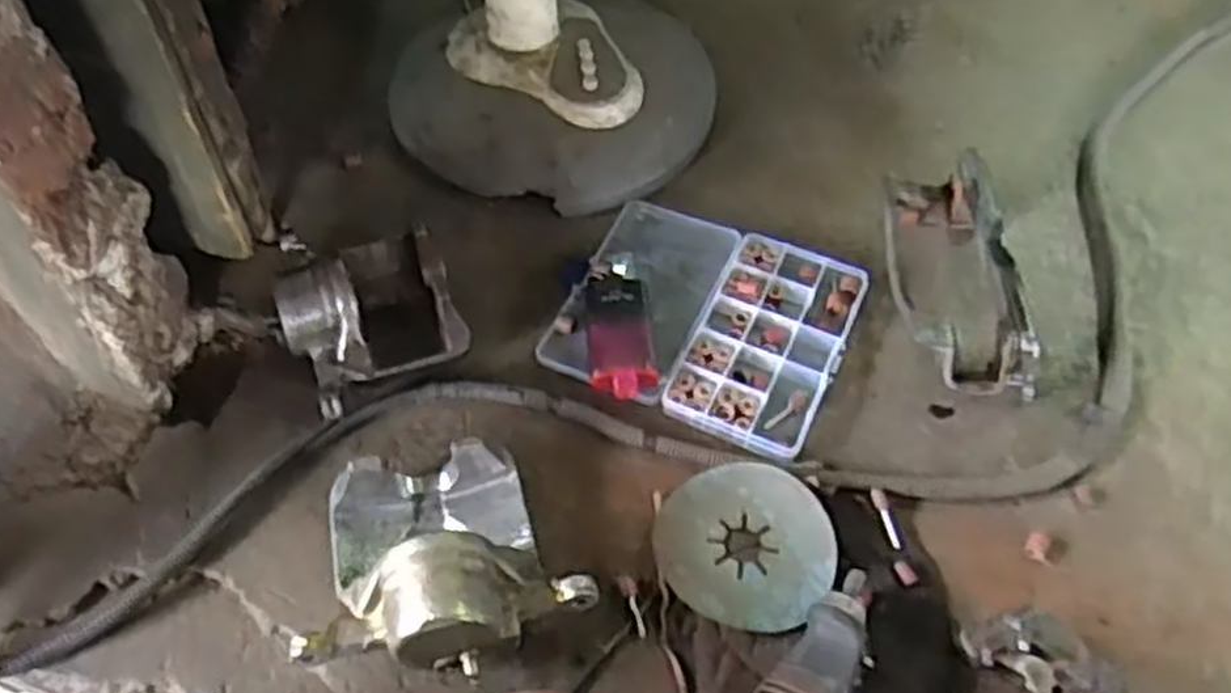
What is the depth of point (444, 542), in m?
0.561
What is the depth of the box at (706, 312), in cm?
72.3
